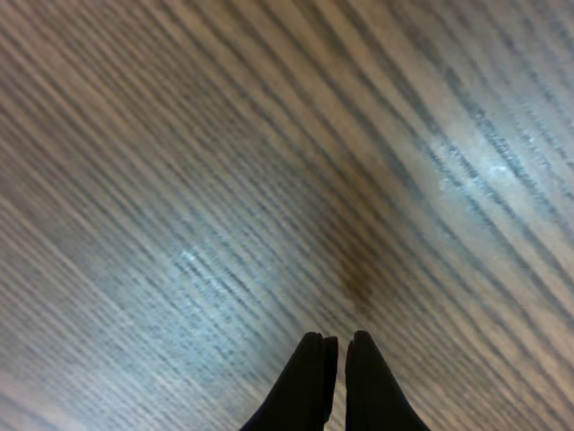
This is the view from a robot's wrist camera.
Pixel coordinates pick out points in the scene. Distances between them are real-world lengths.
The distance separating the spot at (x=266, y=162) and the spot at (x=171, y=190) is roughly 2.8 centimetres.
Judging by eye, the spot at (x=90, y=387) is 13.8 centimetres from the camera.
The distance between the camera and the spot at (x=279, y=82) comes out to 9.7 centimetres.
